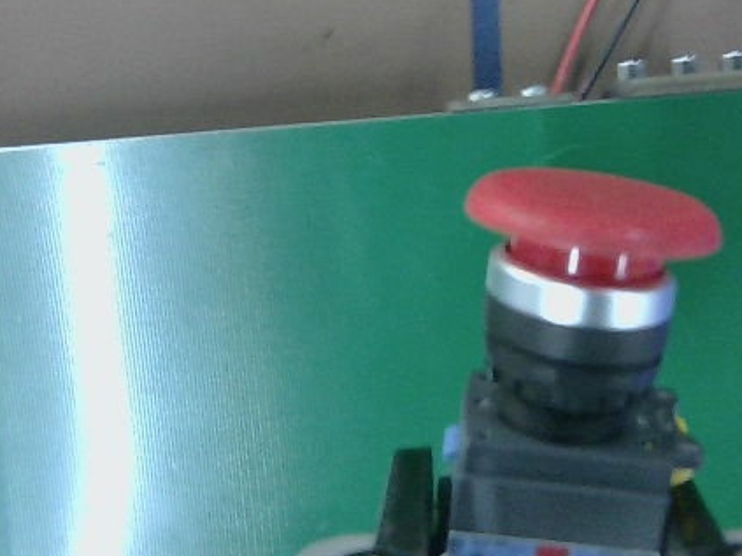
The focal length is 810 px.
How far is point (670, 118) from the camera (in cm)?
21.7
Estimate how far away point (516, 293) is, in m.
0.131
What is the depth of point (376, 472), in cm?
22.7
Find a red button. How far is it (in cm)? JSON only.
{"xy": [588, 228], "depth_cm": 12.8}
